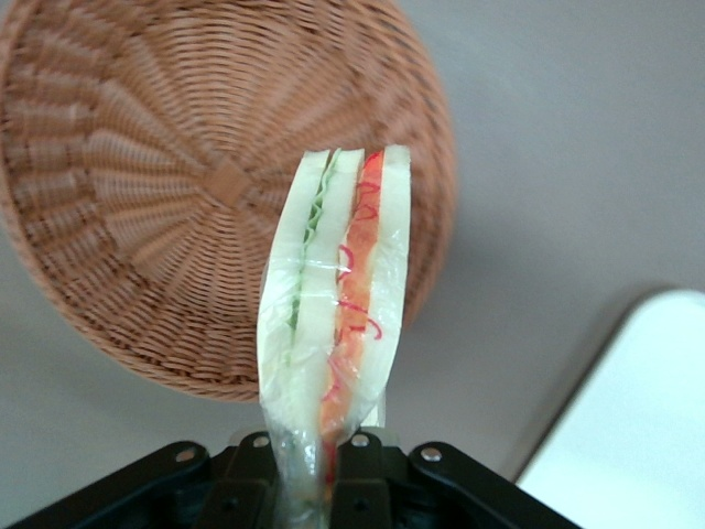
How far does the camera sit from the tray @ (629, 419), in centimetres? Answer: 32.9 centimetres.
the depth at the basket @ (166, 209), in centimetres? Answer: 30.7 centimetres.
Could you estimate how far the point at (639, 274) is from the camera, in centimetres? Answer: 29.6 centimetres.
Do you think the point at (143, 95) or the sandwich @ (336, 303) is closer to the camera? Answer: The sandwich @ (336, 303).
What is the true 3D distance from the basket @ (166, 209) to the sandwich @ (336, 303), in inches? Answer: 8.8 inches.
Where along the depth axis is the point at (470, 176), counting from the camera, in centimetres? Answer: 28.8 centimetres.
